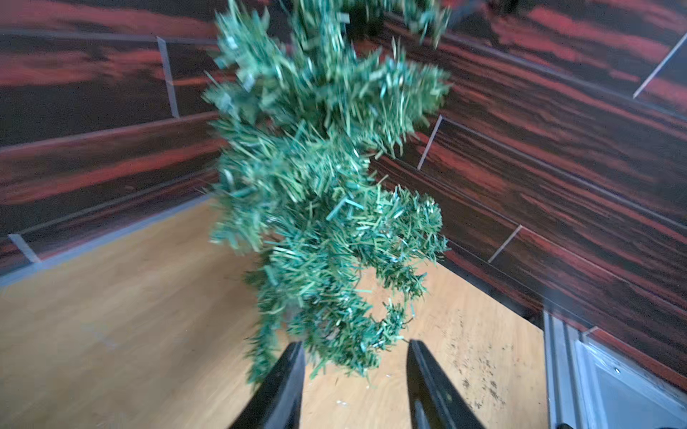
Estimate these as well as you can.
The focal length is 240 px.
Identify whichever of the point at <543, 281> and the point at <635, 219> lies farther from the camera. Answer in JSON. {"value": "point at <543, 281>"}
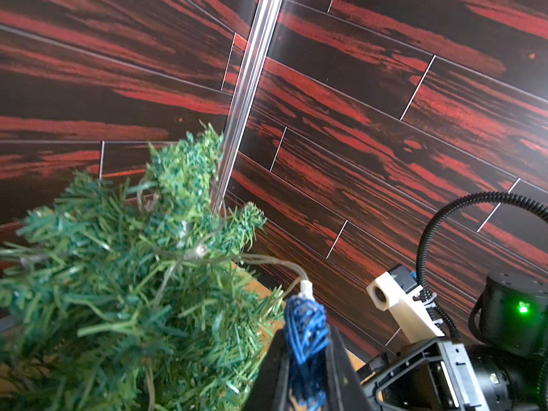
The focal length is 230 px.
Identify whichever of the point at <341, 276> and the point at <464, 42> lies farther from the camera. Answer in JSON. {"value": "point at <341, 276>"}
